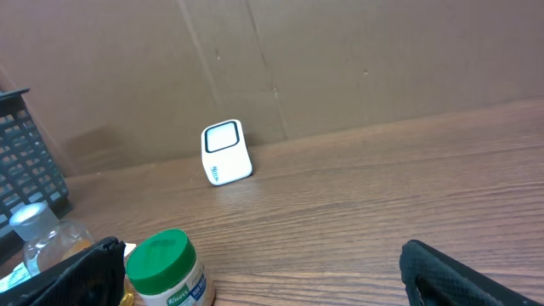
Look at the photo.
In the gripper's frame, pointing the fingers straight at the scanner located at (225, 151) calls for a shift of 88 mm left and 150 mm down.
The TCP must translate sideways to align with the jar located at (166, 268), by 97 mm left.
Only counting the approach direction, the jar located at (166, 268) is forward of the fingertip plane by 115 mm.
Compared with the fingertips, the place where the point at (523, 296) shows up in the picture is lower.
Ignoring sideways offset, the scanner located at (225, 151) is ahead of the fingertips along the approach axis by 411 mm.
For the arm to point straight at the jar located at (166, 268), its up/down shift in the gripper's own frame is 134 mm down.
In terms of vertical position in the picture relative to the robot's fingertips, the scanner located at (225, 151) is further up.
